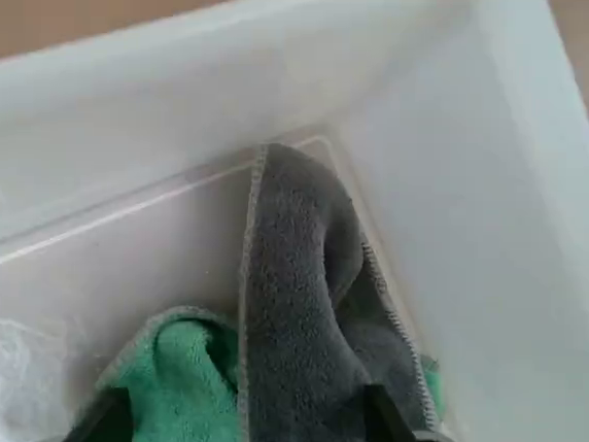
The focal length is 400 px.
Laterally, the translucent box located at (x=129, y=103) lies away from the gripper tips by 2.5 cm to the left.
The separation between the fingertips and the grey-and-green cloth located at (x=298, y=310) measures 4.0 cm.
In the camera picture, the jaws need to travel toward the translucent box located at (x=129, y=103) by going up.
